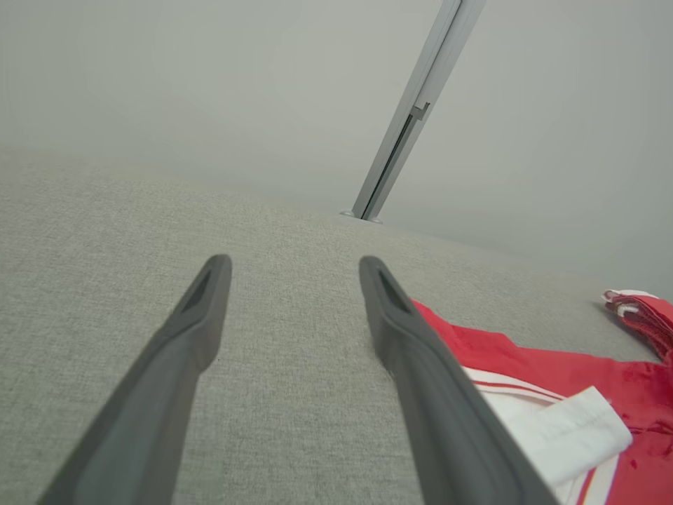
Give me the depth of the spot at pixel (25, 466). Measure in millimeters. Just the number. 128
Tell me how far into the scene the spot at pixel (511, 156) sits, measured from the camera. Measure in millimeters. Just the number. 767
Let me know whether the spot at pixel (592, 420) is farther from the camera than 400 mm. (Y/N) N.
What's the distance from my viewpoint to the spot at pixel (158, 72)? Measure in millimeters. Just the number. 566
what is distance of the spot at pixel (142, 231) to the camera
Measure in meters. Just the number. 0.275
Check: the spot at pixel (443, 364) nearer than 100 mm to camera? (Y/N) Y.
